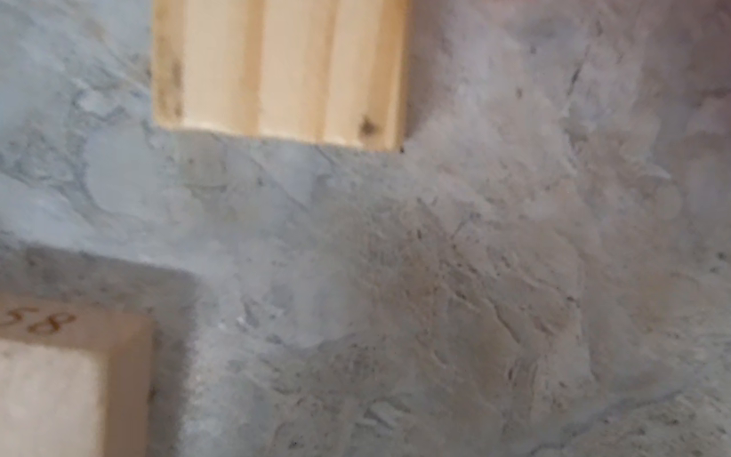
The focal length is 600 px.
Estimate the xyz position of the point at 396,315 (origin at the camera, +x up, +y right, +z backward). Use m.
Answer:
(-0.013, 0.006, -0.094)

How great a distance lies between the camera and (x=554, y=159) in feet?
0.285

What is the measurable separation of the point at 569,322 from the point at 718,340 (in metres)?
0.025

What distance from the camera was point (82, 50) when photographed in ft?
0.305

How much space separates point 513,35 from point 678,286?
1.78 inches

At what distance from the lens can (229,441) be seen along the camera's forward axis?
0.101m

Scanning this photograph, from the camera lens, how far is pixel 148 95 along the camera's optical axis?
0.093 meters

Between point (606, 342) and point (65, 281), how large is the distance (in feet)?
0.272

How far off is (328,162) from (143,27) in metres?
0.030

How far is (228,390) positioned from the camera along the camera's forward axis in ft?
0.327

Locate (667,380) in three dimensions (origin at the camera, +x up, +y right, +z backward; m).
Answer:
(-0.024, 0.050, -0.090)

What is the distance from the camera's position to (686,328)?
89 mm

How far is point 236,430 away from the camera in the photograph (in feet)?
0.331

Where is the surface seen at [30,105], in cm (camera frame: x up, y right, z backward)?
(1.6, -4.5, -9.5)

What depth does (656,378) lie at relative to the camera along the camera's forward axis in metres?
0.091

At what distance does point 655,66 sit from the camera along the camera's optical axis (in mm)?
82

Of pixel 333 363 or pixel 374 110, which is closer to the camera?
pixel 374 110

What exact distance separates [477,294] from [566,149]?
2.5 cm

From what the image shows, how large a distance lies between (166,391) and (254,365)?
14mm
